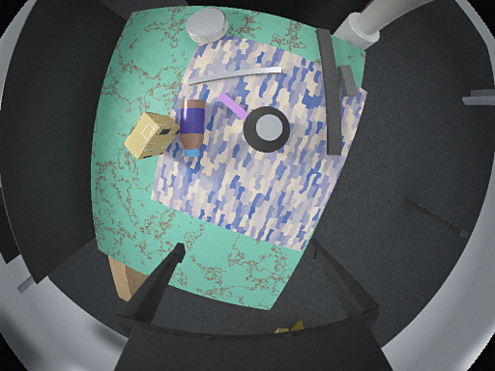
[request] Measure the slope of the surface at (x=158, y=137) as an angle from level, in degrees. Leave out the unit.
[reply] 89
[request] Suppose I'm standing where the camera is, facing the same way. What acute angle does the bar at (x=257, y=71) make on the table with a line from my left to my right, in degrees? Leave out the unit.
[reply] 6
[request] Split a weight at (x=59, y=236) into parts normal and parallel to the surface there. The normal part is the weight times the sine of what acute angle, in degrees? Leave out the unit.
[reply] 0
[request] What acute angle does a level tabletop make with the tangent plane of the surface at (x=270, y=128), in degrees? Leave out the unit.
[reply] 0
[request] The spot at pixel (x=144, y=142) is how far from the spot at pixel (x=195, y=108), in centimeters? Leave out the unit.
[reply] 11
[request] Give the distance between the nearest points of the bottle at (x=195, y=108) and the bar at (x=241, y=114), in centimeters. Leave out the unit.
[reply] 2
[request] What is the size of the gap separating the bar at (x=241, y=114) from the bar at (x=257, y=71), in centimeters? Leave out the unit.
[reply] 3
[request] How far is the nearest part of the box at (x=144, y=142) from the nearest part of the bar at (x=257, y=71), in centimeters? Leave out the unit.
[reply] 8
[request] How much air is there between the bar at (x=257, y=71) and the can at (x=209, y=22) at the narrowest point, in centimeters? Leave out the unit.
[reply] 8
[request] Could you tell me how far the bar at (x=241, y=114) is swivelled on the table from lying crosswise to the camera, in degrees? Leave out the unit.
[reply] 43
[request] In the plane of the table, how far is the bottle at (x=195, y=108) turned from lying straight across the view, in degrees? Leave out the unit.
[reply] 87
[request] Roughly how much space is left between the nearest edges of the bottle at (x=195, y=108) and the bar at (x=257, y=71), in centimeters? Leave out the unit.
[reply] 4
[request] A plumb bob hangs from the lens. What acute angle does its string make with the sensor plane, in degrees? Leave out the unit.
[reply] 75
